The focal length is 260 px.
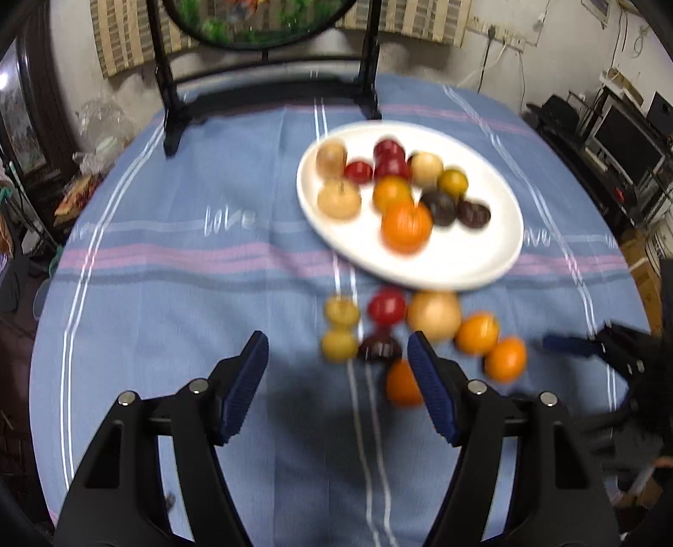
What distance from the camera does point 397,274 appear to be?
0.643 feet

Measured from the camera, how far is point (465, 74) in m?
0.814

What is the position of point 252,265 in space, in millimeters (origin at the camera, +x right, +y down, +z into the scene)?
(-75, -7, 227)

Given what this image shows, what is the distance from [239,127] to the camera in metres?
0.354

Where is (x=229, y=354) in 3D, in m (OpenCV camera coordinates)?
(-0.084, 0.064, 0.188)

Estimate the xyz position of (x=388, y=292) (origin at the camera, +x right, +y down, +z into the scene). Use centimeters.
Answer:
(4.0, 1.5, 20.3)

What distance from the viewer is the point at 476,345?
0.180 meters

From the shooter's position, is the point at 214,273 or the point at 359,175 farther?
the point at 359,175

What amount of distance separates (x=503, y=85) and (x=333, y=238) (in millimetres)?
1326

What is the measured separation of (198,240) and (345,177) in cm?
17.0

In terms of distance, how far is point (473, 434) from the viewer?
0.054m

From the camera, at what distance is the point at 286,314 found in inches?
8.25

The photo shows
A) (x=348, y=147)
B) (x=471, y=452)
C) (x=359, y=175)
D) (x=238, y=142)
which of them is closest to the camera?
(x=471, y=452)

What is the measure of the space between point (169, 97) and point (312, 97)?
0.247m

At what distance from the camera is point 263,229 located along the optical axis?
24.4cm

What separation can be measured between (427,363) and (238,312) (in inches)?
6.41

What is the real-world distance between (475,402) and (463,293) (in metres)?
0.179

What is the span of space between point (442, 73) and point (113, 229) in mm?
1248

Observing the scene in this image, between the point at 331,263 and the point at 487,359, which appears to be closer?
the point at 487,359

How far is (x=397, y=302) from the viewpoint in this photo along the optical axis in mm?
197

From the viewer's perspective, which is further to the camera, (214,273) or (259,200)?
(259,200)

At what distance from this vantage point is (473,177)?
298 millimetres

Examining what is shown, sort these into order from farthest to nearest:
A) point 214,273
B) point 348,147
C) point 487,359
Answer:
1. point 348,147
2. point 214,273
3. point 487,359
